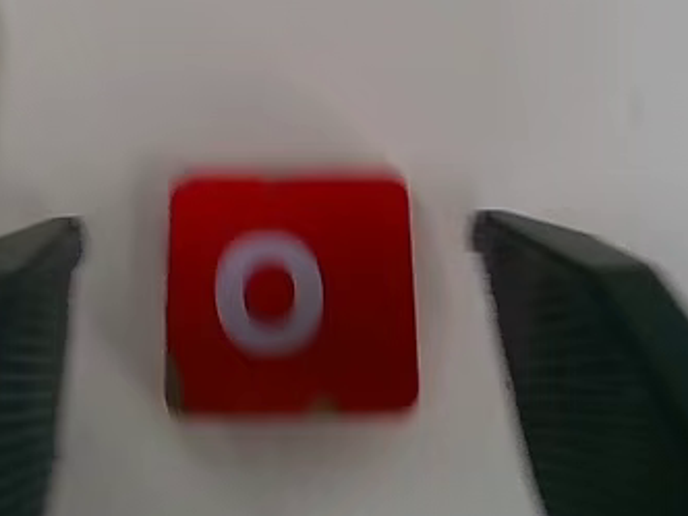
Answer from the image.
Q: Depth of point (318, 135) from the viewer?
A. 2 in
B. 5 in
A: B
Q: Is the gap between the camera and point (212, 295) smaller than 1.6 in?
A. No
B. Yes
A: A
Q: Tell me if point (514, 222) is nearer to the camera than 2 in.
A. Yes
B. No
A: B
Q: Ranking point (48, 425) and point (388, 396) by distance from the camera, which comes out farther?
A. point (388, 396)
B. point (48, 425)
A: A
